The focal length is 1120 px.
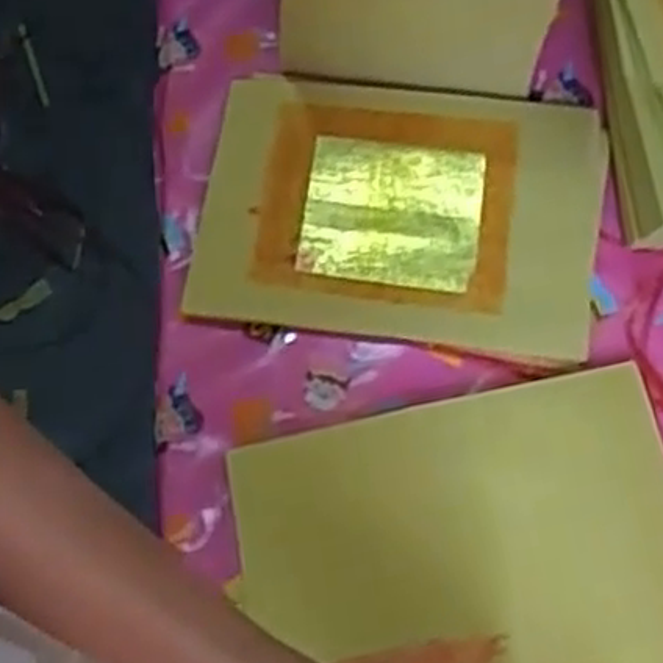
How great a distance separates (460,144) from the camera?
2.225 feet

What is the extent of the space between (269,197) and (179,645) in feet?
1.117

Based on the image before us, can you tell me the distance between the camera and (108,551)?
0.390 meters

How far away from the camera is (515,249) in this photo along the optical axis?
662mm

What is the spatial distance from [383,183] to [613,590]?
0.258m

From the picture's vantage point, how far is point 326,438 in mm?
613

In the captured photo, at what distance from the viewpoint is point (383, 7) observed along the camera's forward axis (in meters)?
0.633

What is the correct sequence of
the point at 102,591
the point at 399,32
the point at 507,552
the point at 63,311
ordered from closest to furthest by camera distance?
the point at 102,591 → the point at 507,552 → the point at 399,32 → the point at 63,311

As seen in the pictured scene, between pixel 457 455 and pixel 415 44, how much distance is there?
0.242 meters

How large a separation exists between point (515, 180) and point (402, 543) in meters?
0.222

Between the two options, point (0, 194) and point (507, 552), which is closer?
point (507, 552)

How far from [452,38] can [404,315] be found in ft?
0.541

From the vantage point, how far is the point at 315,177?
68.3 centimetres

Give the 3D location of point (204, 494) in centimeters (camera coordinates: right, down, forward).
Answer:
(-6.9, 8.7, 63.3)

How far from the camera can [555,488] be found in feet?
1.951

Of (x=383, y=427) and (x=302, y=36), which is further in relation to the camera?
(x=302, y=36)

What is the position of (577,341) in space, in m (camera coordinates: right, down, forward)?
(0.138, 0.004, 0.638)

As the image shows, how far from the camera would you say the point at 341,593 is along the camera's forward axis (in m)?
0.595

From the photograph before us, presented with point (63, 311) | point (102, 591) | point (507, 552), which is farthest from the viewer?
point (63, 311)

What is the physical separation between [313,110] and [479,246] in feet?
0.451

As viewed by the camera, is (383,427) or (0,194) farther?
(0,194)

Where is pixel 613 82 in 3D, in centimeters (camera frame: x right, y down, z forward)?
(16.4, -14.4, 63.5)

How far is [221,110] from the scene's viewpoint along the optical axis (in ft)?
2.305
